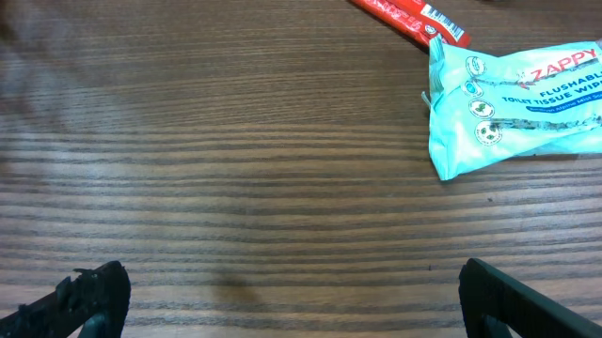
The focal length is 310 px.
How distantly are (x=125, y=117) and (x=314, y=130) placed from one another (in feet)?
0.366

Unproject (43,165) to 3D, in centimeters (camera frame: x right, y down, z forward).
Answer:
(-14.2, -0.2, 16.6)

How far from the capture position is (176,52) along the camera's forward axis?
19.2cm

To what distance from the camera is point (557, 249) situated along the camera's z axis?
182mm

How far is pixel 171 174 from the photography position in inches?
6.76

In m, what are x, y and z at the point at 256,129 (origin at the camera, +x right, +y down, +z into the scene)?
(-0.027, -0.025, 0.183)

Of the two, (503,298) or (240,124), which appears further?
(240,124)

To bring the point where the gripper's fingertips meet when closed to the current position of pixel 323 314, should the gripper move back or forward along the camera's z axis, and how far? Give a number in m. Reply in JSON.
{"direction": "forward", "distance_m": 0.065}

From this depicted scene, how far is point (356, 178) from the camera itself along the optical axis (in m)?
0.181

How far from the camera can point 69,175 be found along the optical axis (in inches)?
6.54

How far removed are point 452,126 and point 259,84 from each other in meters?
0.117

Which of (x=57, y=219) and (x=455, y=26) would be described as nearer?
(x=57, y=219)

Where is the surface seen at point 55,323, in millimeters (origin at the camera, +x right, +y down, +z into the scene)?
(-53, 33, 65)

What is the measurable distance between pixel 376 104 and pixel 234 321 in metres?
0.151

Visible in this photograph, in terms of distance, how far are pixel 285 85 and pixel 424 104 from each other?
0.300 feet

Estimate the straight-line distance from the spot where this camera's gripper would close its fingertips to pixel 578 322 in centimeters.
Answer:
6.6

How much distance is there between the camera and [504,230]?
182 mm

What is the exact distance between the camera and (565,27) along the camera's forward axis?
0.227 metres

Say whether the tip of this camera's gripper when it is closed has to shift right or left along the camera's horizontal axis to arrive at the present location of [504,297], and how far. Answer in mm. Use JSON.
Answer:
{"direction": "right", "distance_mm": 48}

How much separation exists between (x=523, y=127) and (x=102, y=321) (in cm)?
20.4

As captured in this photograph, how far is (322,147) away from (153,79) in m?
0.111

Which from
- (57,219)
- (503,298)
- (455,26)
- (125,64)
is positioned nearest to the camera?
(503,298)

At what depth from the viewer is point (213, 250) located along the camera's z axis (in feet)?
0.537

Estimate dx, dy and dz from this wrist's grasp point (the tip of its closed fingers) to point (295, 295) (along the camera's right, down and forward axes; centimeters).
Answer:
(-0.2, 3.3, 6.6)

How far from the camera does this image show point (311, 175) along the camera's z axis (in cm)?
17.9

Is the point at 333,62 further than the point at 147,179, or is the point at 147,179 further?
the point at 333,62

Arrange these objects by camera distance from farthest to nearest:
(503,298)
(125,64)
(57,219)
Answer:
(125,64)
(57,219)
(503,298)
